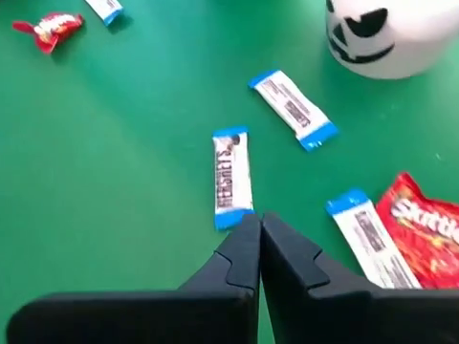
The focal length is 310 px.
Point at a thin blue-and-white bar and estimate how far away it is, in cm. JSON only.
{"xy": [362, 237], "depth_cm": 22.5}
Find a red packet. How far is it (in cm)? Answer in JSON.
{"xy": [442, 238], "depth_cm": 21.5}
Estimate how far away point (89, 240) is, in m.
0.269
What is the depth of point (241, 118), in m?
0.295
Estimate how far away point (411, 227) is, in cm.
22.3
